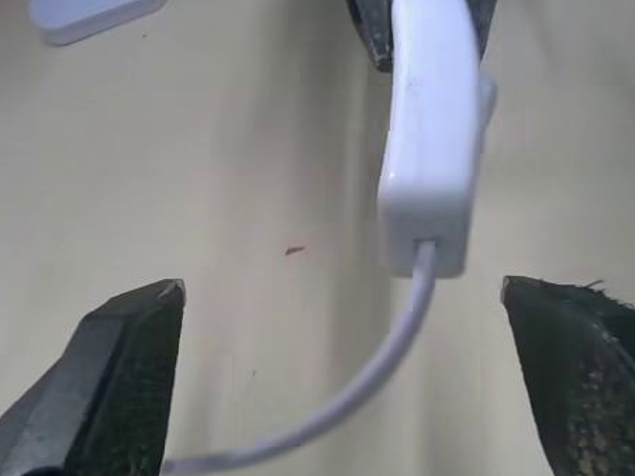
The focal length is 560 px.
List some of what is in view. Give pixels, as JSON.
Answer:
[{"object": "thin white cord", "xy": [337, 407]}]

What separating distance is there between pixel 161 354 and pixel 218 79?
0.20m

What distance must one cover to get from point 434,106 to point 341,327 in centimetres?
10.9

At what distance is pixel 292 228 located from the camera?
0.21 meters

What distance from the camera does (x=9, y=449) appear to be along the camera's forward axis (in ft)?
0.19

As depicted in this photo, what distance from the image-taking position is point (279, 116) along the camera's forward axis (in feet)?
0.79

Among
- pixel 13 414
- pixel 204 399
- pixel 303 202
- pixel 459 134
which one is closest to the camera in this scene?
pixel 13 414

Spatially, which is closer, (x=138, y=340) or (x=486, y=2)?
(x=138, y=340)

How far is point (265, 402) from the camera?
171 millimetres

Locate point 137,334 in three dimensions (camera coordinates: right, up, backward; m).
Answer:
(-0.025, -0.013, -0.076)

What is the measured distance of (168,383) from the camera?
90mm

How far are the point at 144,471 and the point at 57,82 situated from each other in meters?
0.26

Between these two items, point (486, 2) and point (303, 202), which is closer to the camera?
point (486, 2)

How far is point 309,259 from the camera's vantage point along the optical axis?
0.652 feet

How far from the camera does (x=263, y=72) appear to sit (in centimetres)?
25.9

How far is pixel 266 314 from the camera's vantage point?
0.19 m

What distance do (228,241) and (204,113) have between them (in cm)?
7.3

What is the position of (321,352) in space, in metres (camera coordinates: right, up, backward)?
(0.001, -0.037, -0.178)
